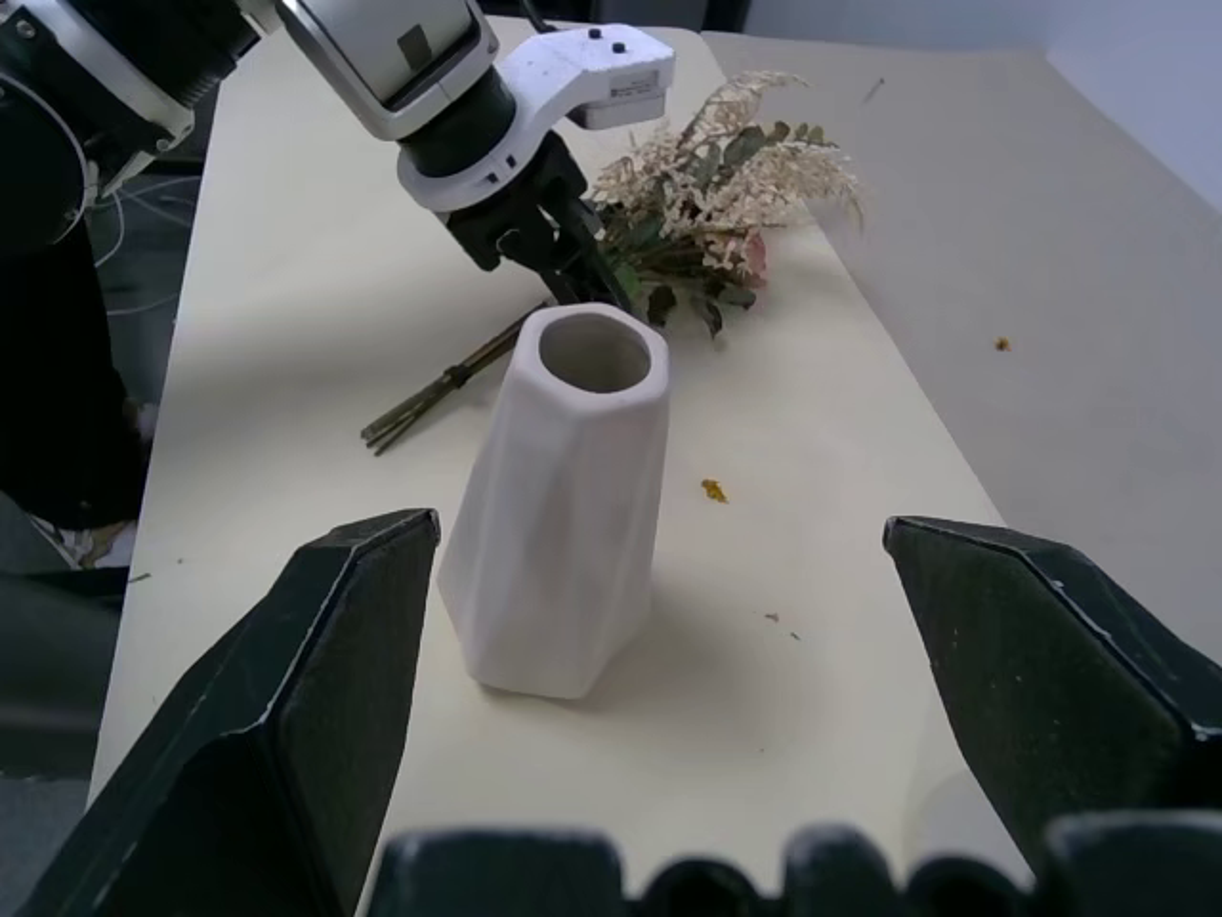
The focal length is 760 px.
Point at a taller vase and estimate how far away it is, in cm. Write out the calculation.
Pixel: (548, 554)
Opposite edges: (466, 488), (658, 510)
Span in pixels = √((658 − 466)² + (510 − 488)²) = 193 px
Real span ≈ 6.0 cm
Depth = focal length × real span / span in pixels = 760 × 6.0 / 193 = 23.6 cm
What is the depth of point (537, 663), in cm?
26.5
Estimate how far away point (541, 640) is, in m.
0.255
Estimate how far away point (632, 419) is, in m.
0.195
